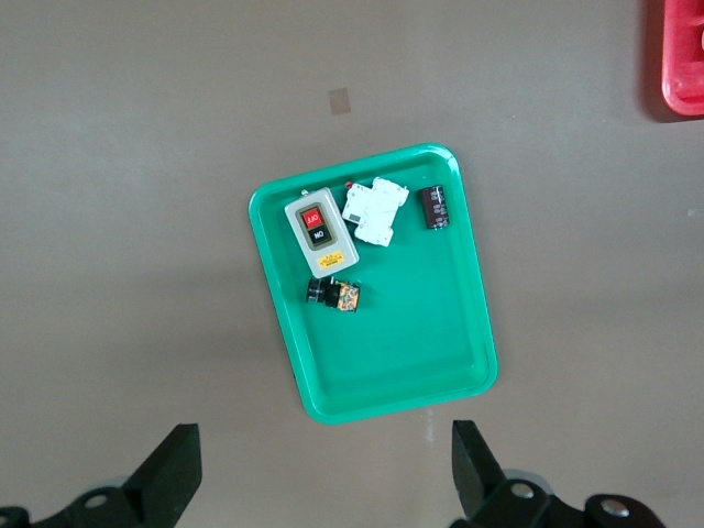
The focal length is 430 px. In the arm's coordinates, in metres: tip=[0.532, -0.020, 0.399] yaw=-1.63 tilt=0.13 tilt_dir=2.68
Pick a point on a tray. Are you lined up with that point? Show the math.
Tray: pixel (414, 347)
Spot straight below the gripper: (362, 253)
Gap right in the image ~ 0.068 m
Gap up in the image ~ -0.130 m
Image right, in the arm's axes = (cos(yaw), sin(yaw)) = (cos(-1.63), sin(-1.63)) = (-0.059, -0.998)
Image up, in the arm's axes = (-sin(yaw), cos(yaw)) = (0.998, -0.059)
Move = gap right * image right + gap up * image up = 0.068 * (-0.059, -0.998) + (-0.130) * (0.998, -0.059) = (-0.134, -0.060) m
Target = tip + move = (0.532, -0.020) + (-0.134, -0.060) = (0.398, -0.080) m
Distance to move = sqrt((-0.134)**2 + (-0.060)**2) = 0.147 m
Lined up (within 0.02 m)? 0.147 >= 0.02, so no
